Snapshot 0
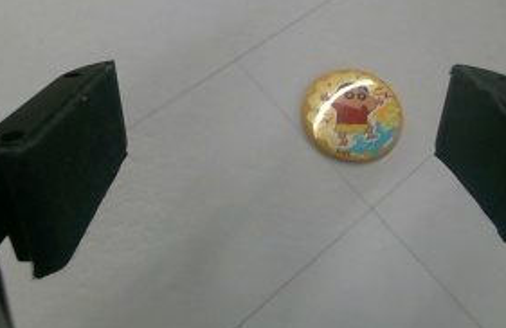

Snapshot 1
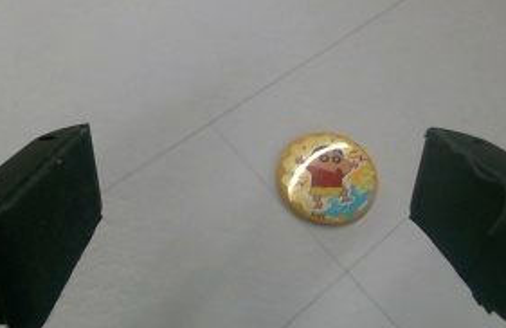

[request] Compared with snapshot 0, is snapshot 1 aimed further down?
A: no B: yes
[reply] A
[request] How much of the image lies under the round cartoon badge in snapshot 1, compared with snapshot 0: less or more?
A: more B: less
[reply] B
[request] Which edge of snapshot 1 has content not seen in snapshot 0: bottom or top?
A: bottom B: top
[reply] B
